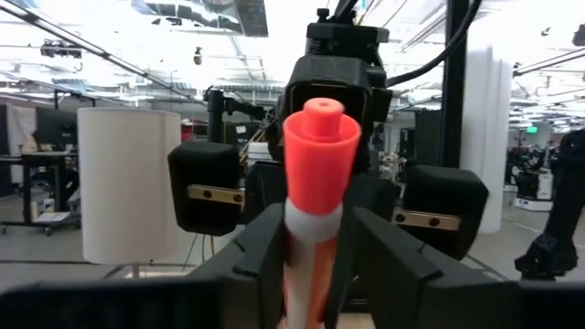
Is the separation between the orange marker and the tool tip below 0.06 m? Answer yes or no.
yes
